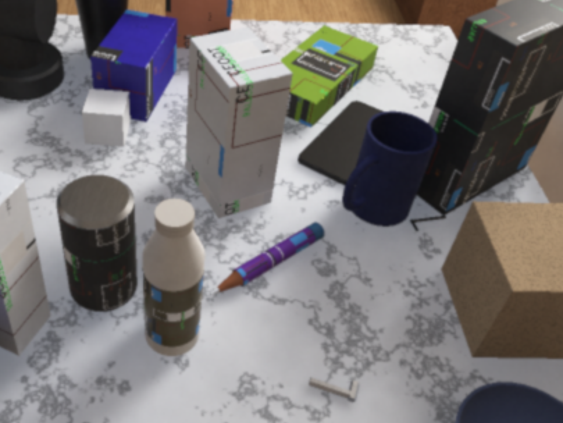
Operator: Which is further into the scene, the can at (99,241) or the spot at (396,194)?
[A] the spot at (396,194)
[B] the can at (99,241)
Robot: A
Operator: Which is further into the scene, the spot at (117,393) or the box at (505,89)?
[A] the spot at (117,393)
[B] the box at (505,89)
Robot: B
Operator: Which is further into the scene, the spot at (320,128) or the spot at (221,134)?
[A] the spot at (221,134)
[B] the spot at (320,128)
Robot: B
